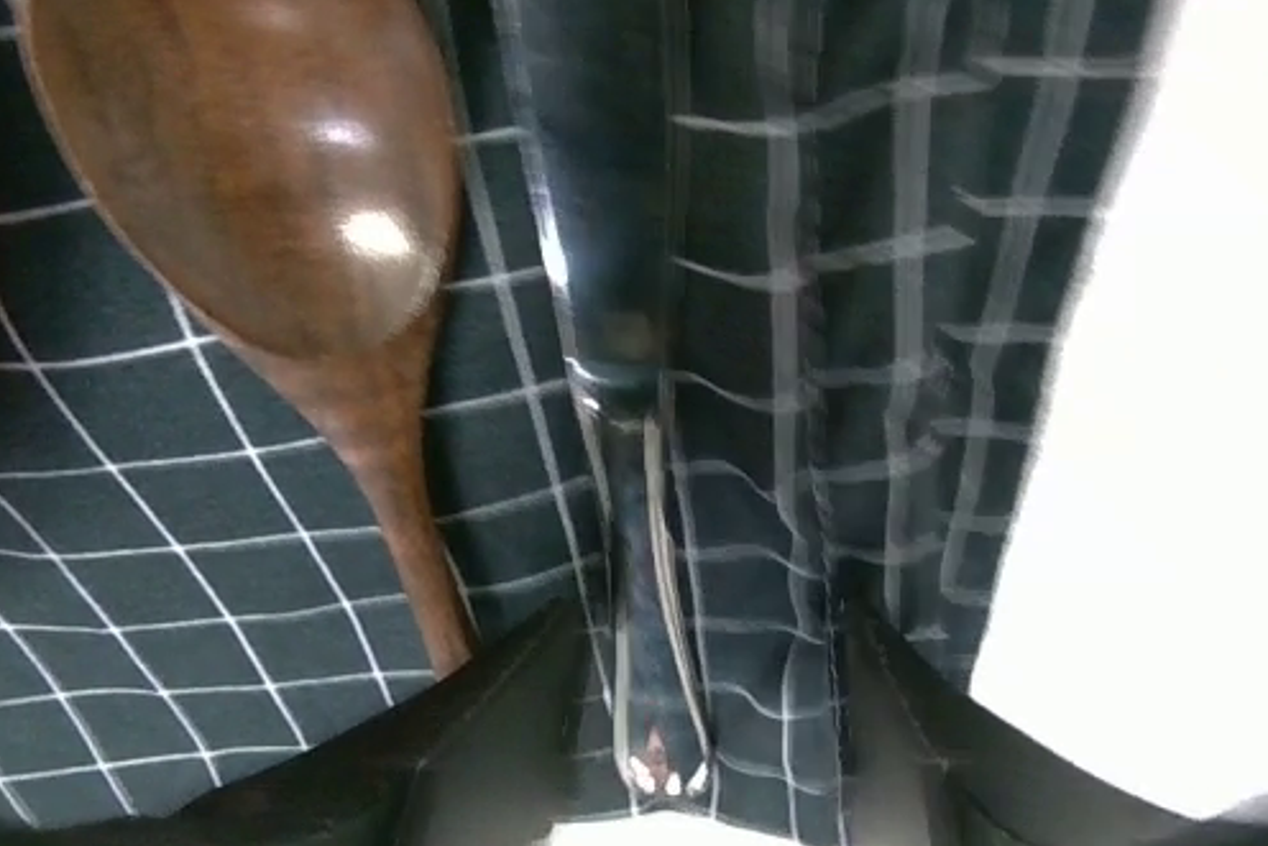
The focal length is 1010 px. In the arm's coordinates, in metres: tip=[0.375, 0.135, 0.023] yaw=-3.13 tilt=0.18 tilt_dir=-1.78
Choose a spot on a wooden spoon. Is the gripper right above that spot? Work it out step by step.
Wooden spoon: at (241, 77)
Spot straight below the gripper: (709, 610)
Offset right in the picture ≈ -0.037 m
Offset up in the picture ≈ 0.083 m
Picture right, in the arm's axes = (cos(yaw), sin(yaw)) = (cos(-3.13), sin(-3.13)) = (-1.000, -0.012)
Picture up, in the arm's axes = (-sin(yaw), cos(yaw)) = (0.012, -1.000)
Move = offset right × picture right + offset up × picture up = -0.037 × (-1.000, -0.012) + 0.083 × (0.012, -1.000) = (0.038, -0.083) m
New position = tip + move = (0.375, 0.135) + (0.038, -0.083) = (0.413, 0.052) m
Distance to move = √(0.038² + (-0.083)²) = 0.091 m
Lined up (within 0.02 m)? 0.091 ≥ 0.02, so no
